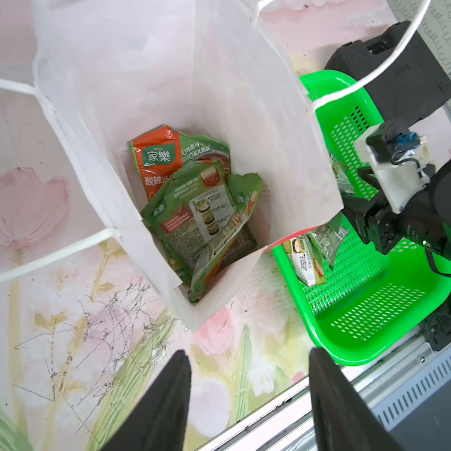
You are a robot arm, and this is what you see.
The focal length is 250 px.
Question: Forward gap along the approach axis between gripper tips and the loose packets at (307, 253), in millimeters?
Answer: 206

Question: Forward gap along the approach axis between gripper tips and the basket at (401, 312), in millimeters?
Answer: 205

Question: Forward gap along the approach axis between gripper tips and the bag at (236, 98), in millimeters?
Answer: 211

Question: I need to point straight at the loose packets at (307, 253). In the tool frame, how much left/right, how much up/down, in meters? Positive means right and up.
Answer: 0.074, -0.092

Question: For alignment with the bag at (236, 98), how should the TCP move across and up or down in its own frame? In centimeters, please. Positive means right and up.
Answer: -1.2, 7.5

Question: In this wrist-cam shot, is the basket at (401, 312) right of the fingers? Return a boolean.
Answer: true

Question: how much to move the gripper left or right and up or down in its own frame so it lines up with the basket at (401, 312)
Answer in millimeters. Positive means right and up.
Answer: 218, -187

